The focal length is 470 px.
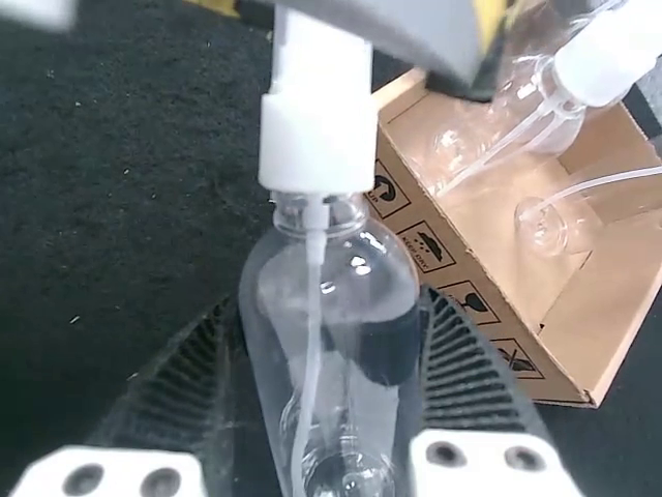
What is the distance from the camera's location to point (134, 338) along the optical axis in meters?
0.18

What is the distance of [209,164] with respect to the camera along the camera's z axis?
21.2 cm

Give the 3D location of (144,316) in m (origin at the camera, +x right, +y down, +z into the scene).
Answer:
(-0.070, 0.028, 0.183)

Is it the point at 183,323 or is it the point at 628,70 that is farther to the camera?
the point at 183,323

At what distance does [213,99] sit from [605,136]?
0.23m

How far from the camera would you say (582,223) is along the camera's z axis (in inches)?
11.88

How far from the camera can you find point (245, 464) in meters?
0.18

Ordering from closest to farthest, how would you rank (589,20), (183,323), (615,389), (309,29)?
(309,29) < (589,20) < (183,323) < (615,389)

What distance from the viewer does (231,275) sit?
0.661 feet

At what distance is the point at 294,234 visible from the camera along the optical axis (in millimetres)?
107

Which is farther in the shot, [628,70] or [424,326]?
[628,70]

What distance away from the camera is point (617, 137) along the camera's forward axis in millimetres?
279

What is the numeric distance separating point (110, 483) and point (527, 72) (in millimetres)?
174

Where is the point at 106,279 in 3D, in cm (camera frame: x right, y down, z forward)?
(-8.4, 1.4, 18.2)

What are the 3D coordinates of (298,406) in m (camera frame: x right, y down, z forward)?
(-0.007, 0.040, 0.115)

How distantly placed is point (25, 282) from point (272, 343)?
0.369 ft

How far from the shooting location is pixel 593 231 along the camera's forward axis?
30.1 cm

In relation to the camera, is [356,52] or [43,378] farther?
[43,378]

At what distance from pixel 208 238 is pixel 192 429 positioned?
0.400 feet

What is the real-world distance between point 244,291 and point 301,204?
2.9 cm

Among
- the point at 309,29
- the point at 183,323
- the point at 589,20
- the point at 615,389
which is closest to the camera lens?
the point at 309,29

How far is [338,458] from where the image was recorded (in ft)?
0.39

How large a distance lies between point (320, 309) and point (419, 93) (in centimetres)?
17.6
